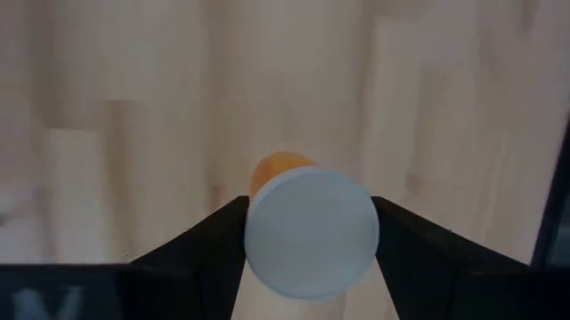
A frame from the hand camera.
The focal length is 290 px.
Input: I'd like to know the width of the white cap at (312, 226).
[1] 0.01 m
[2] 0.04 m
[3] 0.02 m
Output: 2
Input: Estimate how far from the lens the white cap at (312, 226) is.
[1] 0.09 m
[2] 0.26 m
[3] 0.15 m
[4] 0.43 m
Output: 1
